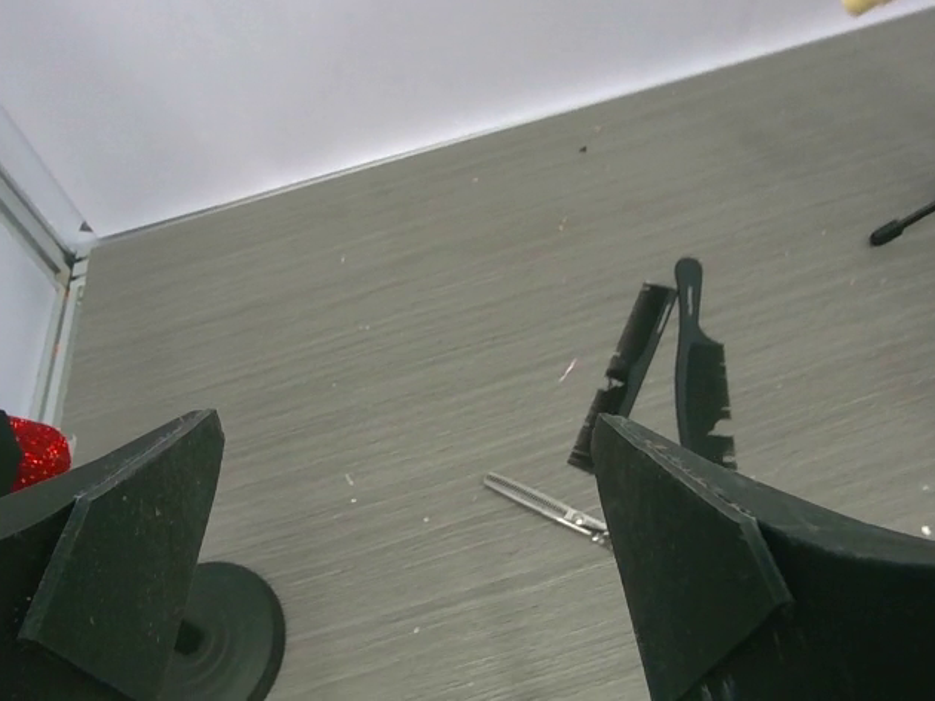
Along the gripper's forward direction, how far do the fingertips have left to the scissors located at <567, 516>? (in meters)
Around 0.104m forward.
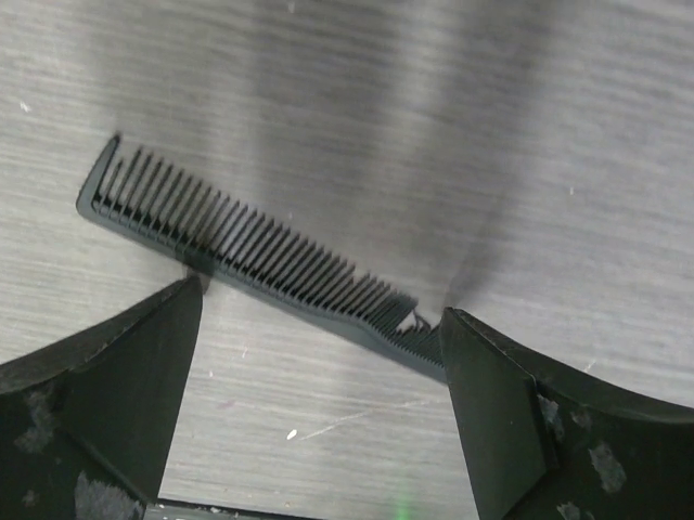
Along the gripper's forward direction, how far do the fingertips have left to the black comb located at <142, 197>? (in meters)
Around 0.014m forward.
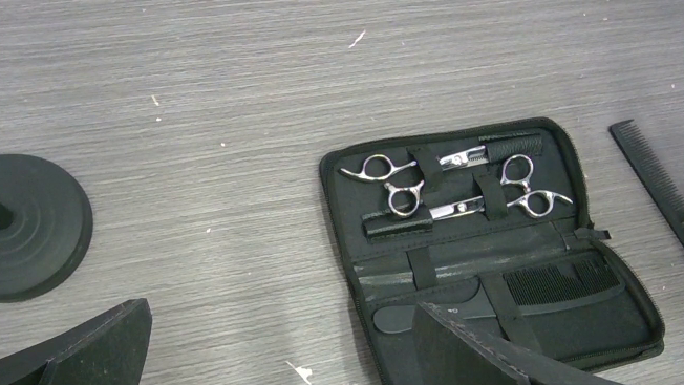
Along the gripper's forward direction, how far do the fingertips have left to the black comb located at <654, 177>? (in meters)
Around 0.226m forward.
